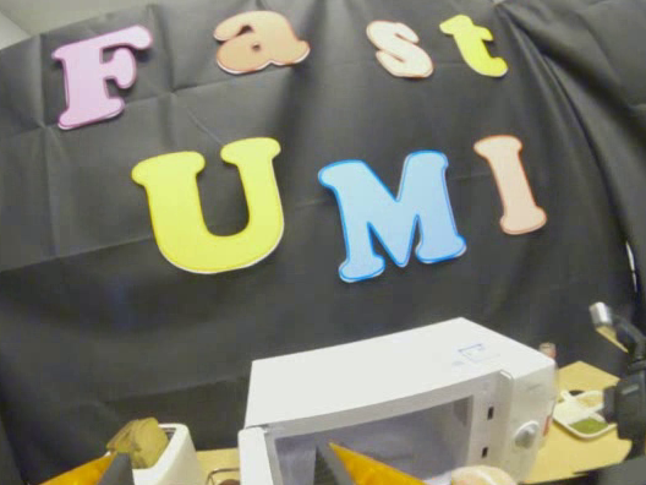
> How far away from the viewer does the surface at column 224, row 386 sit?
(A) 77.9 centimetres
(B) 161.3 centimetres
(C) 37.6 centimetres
(A) 77.9 centimetres
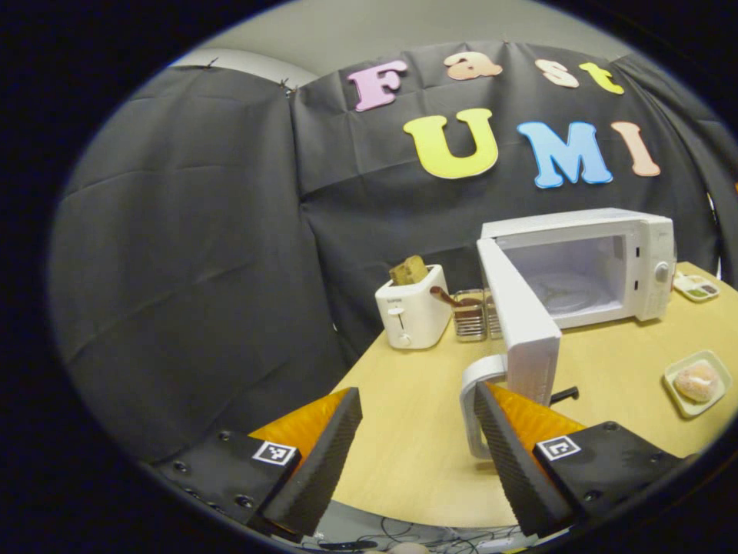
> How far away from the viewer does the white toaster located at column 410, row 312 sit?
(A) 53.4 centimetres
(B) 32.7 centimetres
(A) 53.4 centimetres
